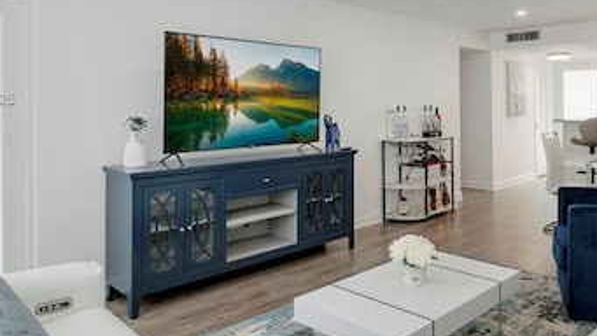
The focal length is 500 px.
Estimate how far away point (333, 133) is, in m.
4.668
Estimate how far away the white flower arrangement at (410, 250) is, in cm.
249.6
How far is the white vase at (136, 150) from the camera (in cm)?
337.3
